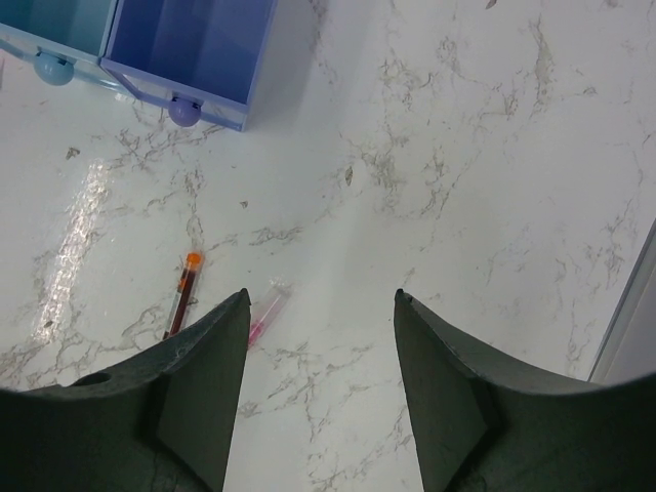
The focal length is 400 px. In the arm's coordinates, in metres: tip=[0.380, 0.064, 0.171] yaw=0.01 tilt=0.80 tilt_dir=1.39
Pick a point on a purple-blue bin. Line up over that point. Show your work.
Purple-blue bin: pixel (186, 55)
Where the gripper would land: (284, 257)
Gap right in the image ~ -0.066 m
Gap up in the image ~ 0.141 m
Image right, in the arm's axes = (cos(yaw), sin(yaw)) = (cos(0.01), sin(0.01)) = (1.000, 0.010)
Image up, in the arm's axes = (-sin(yaw), cos(yaw)) = (-0.010, 1.000)
Move = gap right * image right + gap up * image up = -0.066 * (1.000, 0.010) + 0.141 * (-0.010, 1.000) = (-0.067, 0.140) m
Target = tip + move = (0.380, 0.064) + (-0.067, 0.140) = (0.313, 0.204) m
Distance to move = sqrt((-0.067)**2 + 0.140**2) = 0.155 m
Lined up before the move (within 0.02 m)? 0.155 >= 0.02, so no
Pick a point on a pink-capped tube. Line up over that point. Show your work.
Pink-capped tube: pixel (268, 310)
Where the gripper would land: (284, 257)
Gap right in the image ~ -0.013 m
Gap up in the image ~ -0.040 m
Image right, in the arm's axes = (cos(yaw), sin(yaw)) = (cos(0.01), sin(0.01)) = (1.000, 0.010)
Image up, in the arm's axes = (-sin(yaw), cos(yaw)) = (-0.010, 1.000)
Move = gap right * image right + gap up * image up = -0.013 * (1.000, 0.010) + (-0.040) * (-0.010, 1.000) = (-0.013, -0.040) m
Target = tip + move = (0.380, 0.064) + (-0.013, -0.040) = (0.367, 0.024) m
Distance to move = sqrt((-0.013)**2 + (-0.040)**2) = 0.042 m
Lined up before the move (within 0.02 m)? 0.042 >= 0.02, so no
